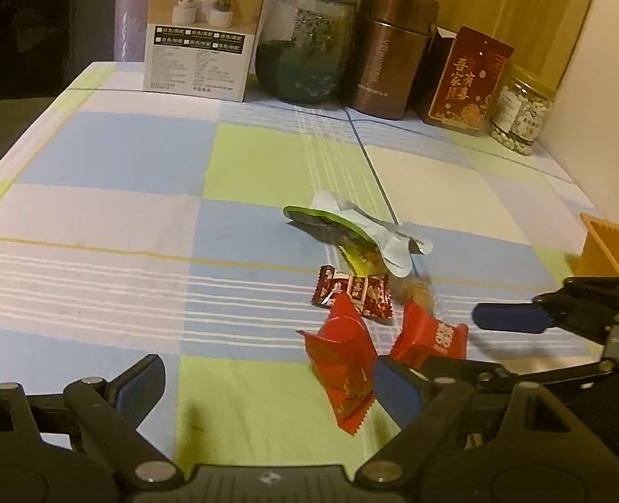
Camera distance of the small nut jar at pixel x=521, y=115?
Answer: 55.9 centimetres
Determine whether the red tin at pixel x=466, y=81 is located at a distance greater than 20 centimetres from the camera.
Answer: yes
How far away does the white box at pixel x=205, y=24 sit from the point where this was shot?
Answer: 38.7 centimetres
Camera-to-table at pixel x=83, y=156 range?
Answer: 31.1 centimetres
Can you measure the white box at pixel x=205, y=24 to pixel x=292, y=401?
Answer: 40.9 centimetres
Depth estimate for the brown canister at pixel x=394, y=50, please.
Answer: 47.2 centimetres
